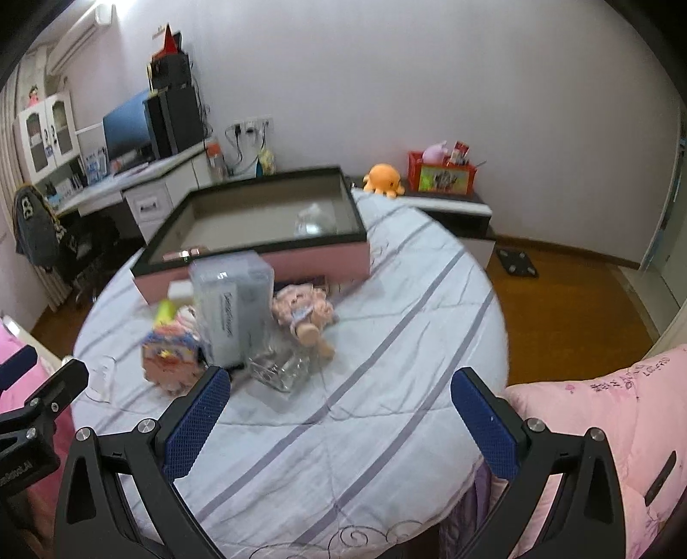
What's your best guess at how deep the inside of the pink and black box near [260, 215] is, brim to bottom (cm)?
~5.2 centimetres
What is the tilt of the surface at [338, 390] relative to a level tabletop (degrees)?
~0°
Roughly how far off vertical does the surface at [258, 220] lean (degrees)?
~89°
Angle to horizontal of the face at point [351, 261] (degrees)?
~87°
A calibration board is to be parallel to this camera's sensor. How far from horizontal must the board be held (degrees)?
~49°
